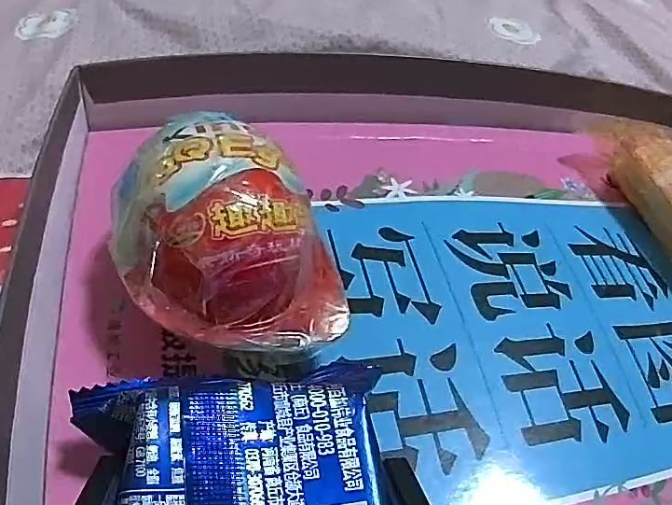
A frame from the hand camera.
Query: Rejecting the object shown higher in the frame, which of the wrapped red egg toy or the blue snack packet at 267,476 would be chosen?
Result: the blue snack packet
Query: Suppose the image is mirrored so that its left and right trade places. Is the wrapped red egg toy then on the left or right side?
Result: right
